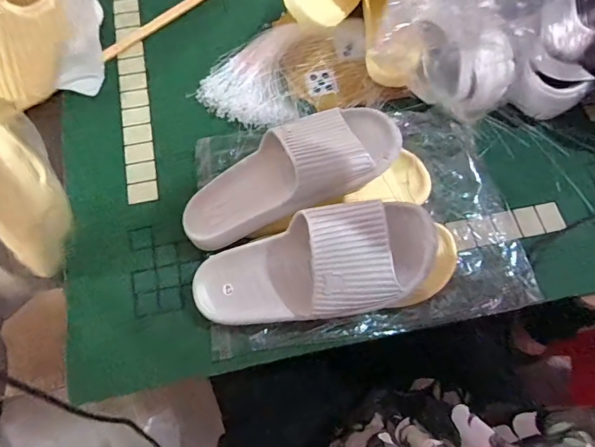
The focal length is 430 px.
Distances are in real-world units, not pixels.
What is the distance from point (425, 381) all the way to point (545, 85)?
42.1cm

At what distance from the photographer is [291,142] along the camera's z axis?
0.457m

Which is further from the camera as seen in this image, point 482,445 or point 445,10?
point 445,10

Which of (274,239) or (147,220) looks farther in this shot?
(147,220)

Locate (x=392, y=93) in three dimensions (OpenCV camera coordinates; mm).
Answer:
(133, -182, 602)

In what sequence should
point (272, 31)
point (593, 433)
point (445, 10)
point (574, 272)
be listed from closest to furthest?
point (593, 433) → point (445, 10) → point (574, 272) → point (272, 31)

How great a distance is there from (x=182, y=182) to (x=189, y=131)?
8.0cm

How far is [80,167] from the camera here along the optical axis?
1.904ft

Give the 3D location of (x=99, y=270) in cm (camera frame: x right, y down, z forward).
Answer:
(-24.0, 5.7, 52.3)

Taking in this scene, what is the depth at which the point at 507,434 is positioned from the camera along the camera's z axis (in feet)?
1.243

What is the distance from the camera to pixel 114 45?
66.5cm

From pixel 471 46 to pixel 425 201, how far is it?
0.632 feet

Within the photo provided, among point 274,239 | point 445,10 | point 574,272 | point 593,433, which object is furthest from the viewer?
point 574,272

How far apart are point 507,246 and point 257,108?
37.0cm

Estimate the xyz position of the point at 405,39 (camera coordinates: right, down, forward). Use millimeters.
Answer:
(142, -240, 563)

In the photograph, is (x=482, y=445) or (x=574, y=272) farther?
(x=574, y=272)

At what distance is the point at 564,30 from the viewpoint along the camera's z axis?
490 mm

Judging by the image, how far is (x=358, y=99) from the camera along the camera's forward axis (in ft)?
2.050

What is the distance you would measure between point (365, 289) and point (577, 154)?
1.285 feet

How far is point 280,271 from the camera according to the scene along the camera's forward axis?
1.529ft

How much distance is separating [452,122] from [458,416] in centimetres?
35.7

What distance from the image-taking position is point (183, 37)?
67.1cm

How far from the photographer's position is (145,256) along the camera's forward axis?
0.537 m
